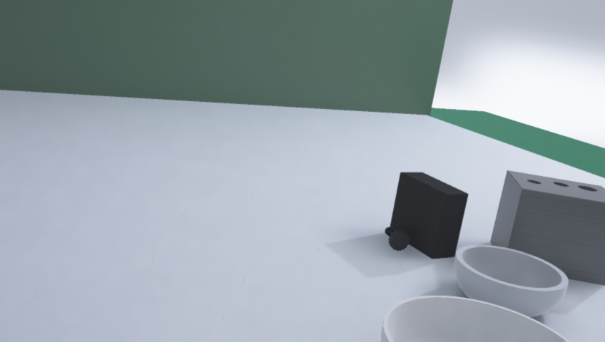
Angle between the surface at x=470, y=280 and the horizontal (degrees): 84
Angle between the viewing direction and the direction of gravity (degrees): 75
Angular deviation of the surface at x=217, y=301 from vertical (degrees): 90
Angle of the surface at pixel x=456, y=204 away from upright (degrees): 0
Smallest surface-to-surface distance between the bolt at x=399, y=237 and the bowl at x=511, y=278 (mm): 67
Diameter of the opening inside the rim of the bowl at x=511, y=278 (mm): 79
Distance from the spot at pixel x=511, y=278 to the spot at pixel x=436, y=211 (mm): 89
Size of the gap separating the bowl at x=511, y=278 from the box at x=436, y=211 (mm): 43
